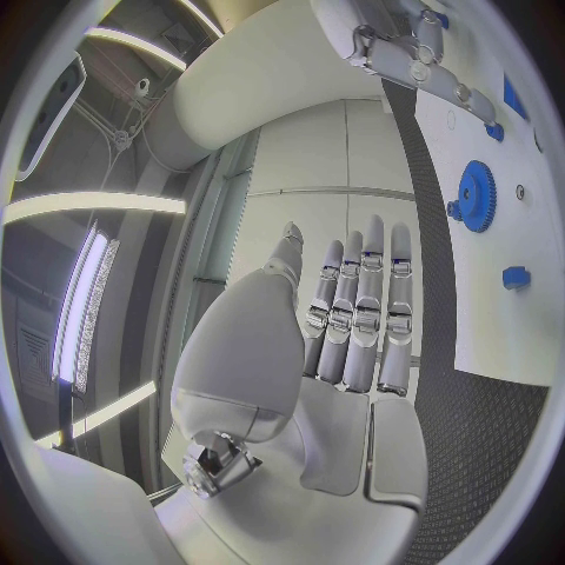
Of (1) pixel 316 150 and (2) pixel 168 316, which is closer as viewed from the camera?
(1) pixel 316 150

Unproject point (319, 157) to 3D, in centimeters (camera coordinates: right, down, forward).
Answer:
(20.2, -59.7, 82.6)

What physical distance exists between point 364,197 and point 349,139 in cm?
36.1

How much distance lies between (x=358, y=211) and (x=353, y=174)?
0.611 ft

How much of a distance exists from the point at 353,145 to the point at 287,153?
419 mm

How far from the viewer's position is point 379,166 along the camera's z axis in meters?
0.689

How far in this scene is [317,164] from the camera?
0.823 m

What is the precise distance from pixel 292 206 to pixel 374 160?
1.682 ft

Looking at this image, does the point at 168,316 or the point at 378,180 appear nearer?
the point at 378,180

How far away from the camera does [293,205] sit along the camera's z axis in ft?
2.736

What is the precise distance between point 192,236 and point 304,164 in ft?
3.745

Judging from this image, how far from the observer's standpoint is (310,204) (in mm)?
798

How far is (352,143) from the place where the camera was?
2.515ft

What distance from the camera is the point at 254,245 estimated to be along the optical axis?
2.981ft

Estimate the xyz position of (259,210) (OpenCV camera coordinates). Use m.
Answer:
(-0.153, -0.352, 0.919)

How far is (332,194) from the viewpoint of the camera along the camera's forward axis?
0.761m

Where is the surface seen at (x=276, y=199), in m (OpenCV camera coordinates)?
(-0.053, -0.390, 0.884)

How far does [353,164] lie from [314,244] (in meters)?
0.440

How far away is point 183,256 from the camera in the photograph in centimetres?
134.3

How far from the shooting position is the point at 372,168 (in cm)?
70.3
